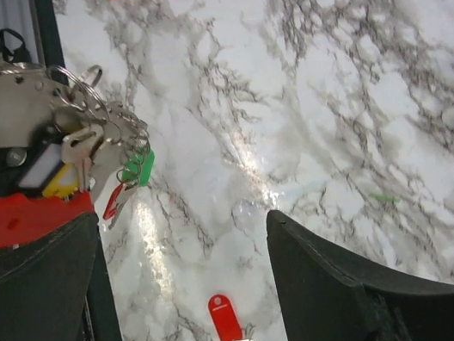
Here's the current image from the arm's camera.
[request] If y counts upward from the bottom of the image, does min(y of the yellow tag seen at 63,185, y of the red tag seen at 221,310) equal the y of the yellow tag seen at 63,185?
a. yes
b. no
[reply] b
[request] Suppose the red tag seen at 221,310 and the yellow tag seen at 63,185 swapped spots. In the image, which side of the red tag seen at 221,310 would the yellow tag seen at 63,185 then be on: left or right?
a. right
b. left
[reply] a
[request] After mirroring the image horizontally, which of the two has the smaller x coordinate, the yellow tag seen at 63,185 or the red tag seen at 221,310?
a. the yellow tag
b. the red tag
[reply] b
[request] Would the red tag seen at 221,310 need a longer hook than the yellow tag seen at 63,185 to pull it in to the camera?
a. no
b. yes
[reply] b
